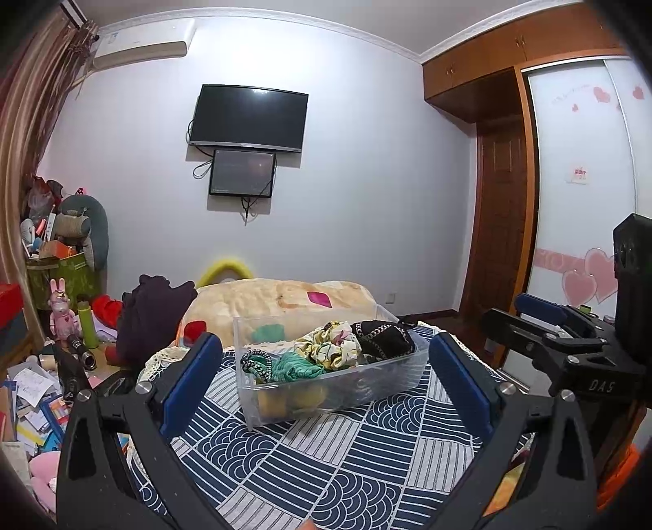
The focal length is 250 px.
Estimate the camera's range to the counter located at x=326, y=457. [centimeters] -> 21.4 cm
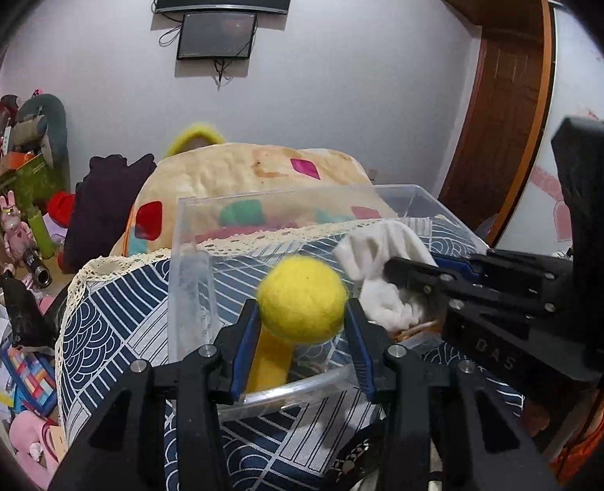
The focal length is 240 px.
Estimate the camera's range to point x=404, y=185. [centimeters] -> 25.3 cm
